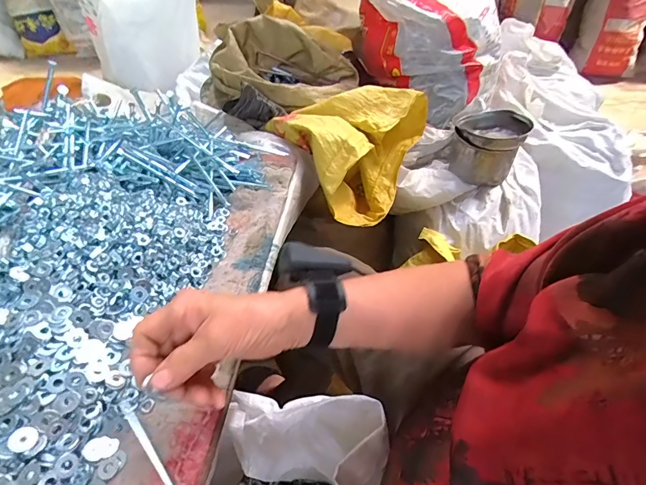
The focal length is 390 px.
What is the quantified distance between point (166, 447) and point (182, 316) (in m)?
0.140

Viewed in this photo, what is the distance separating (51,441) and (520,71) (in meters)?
1.232

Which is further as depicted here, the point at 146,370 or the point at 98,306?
the point at 98,306

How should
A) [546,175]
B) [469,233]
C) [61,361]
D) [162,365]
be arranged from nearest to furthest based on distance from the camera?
[162,365] < [61,361] < [469,233] < [546,175]

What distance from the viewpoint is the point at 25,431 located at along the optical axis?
0.346 m

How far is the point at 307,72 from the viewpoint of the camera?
83.3 centimetres

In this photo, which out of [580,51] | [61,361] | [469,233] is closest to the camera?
[61,361]

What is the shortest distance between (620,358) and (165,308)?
12.16 inches

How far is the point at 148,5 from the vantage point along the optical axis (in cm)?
106.6

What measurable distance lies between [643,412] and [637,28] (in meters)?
2.570

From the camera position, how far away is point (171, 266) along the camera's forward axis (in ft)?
1.572

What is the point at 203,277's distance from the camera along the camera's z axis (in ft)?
1.600

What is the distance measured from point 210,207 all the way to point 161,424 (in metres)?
0.304

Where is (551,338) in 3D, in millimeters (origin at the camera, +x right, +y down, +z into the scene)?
(143, 60, 242)

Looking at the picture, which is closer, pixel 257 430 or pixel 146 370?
pixel 146 370

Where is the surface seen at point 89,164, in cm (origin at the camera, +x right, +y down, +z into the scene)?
(-32.3, -10.8, 53.6)

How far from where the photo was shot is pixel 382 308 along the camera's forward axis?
0.348 m

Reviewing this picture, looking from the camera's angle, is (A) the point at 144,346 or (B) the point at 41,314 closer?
(A) the point at 144,346

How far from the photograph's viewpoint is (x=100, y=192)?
504mm

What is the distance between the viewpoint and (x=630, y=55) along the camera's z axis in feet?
6.567

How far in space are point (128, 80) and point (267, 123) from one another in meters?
0.750

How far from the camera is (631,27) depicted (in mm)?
1959

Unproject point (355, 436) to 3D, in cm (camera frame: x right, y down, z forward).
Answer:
(3.7, 22.2, 44.4)
